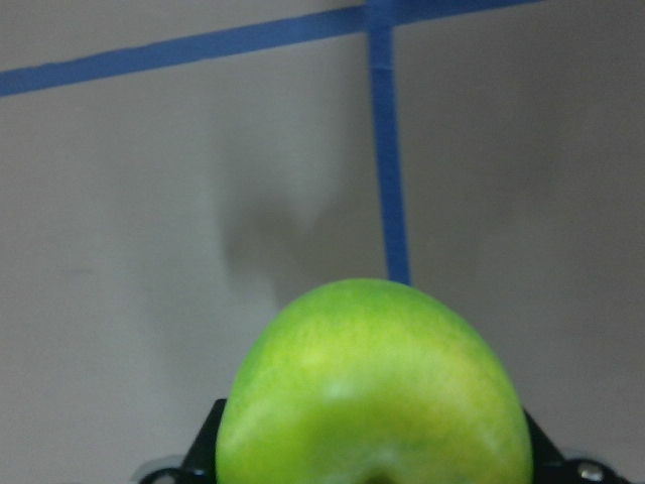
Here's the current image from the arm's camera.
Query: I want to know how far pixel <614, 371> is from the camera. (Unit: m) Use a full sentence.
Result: Relative to the camera, pixel <614, 371> sits at a depth of 0.218 m.
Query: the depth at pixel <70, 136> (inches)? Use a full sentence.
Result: The estimated depth of pixel <70, 136> from the camera is 7.8 in.
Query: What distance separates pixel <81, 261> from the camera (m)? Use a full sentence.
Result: The depth of pixel <81, 261> is 0.211 m.
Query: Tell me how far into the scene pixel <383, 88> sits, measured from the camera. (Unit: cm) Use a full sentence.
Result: The z-distance from the camera to pixel <383, 88> is 19.1 cm.
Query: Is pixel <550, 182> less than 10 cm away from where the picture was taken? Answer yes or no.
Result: No.
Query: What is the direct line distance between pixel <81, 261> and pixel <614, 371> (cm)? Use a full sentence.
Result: The vector from pixel <81, 261> to pixel <614, 371> has a length of 25.1 cm.
